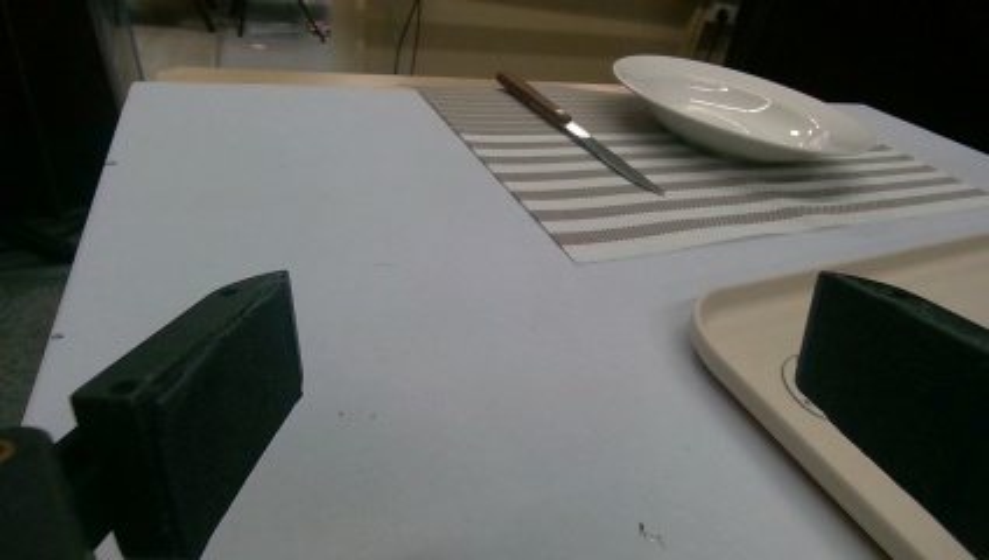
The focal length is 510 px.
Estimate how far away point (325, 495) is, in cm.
13.7
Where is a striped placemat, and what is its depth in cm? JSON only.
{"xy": [728, 201], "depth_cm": 33.2}
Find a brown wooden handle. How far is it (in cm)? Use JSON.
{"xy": [523, 92], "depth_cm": 41.9}
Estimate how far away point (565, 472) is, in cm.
15.4
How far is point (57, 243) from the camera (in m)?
1.048
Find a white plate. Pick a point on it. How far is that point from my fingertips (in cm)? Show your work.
Where the fingertips would meet: at (540, 309), depth ≈ 11.2 cm
White plate: at (740, 115), depth ≈ 46.9 cm
Forward = object depth − fingertip depth = 46.9 − 11.2 = 35.7 cm
Right of the fingertips ≈ 22.2 cm
Down from the fingertips ≈ -15.9 cm
Straight-line distance = √(forward² + right² + down²) = √(35.7² + 22.2² + (-15.9)²) = 44.9 cm
